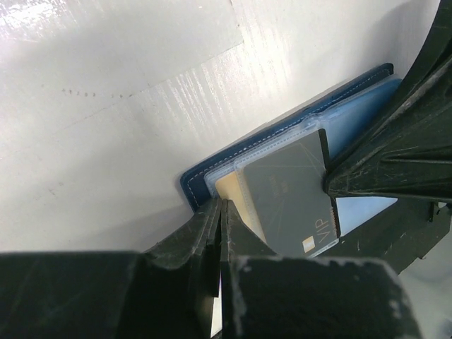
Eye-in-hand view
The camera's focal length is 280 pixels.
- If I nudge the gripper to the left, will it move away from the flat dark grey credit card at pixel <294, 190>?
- yes
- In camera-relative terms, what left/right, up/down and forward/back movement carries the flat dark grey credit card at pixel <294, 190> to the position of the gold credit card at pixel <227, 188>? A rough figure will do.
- left by 0.04 m, up by 0.00 m, back by 0.02 m
